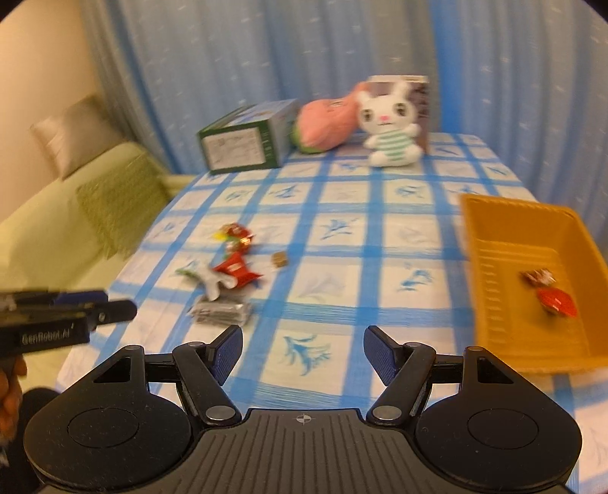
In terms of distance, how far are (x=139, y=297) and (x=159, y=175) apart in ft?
3.745

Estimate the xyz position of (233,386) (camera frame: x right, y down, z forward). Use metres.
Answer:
(-0.074, 0.133, 0.283)

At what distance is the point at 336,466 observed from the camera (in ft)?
0.138

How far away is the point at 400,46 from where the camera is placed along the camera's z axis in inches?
22.34

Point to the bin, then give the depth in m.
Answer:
(494,266), 0.329 m

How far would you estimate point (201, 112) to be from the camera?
109.6 centimetres

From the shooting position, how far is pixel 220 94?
982mm

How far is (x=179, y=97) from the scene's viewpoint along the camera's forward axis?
3.558 ft

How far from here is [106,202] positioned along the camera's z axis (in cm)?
102.4

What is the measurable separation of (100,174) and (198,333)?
1184mm

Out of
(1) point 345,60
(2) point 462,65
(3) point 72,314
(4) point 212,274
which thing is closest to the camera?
(3) point 72,314

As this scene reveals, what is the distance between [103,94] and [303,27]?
4.107 feet

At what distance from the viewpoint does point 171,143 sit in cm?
129.5

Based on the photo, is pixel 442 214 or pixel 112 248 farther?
pixel 112 248

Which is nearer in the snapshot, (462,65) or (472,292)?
(472,292)

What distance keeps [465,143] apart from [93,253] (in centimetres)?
155.9

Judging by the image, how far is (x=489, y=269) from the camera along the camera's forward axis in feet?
1.078

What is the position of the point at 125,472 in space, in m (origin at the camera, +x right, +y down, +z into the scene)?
(-0.032, 0.038, 0.033)
